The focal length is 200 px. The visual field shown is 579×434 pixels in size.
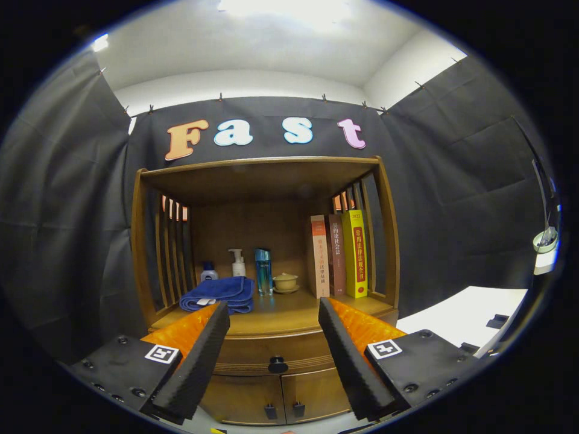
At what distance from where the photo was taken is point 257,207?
751 millimetres

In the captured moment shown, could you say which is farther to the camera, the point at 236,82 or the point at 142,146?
the point at 236,82

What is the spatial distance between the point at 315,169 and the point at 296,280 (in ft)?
1.538

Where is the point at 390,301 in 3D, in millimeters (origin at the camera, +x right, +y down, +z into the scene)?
(246, 223, 385)

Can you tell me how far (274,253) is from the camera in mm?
722

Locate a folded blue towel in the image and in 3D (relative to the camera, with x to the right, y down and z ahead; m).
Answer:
[219,293], at (-0.179, 0.229, 0.454)

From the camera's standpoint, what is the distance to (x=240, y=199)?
68.3 cm

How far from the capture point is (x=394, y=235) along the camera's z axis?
0.400m

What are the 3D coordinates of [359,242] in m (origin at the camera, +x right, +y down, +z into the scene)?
(0.196, 0.080, 0.525)

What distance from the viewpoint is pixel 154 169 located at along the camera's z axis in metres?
1.071

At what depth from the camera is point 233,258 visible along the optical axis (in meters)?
0.694

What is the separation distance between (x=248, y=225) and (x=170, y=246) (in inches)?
11.95

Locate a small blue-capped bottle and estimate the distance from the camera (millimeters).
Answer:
[208,272], 627 millimeters

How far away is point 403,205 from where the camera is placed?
124.4cm

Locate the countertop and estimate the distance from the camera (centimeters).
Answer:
(288, 316), 41.3 centimeters

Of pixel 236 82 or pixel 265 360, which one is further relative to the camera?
pixel 236 82

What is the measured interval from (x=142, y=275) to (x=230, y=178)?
1.130 ft

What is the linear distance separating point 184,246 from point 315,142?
46.24 inches

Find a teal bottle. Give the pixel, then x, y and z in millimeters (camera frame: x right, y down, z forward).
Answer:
(263, 271), at (-88, 214, 648)

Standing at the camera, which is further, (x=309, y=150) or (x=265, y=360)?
(x=309, y=150)

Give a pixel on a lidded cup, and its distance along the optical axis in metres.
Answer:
[286, 281], 0.617 metres

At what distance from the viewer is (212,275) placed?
628mm

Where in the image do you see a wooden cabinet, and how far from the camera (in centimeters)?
(264, 337), 31.4 centimeters
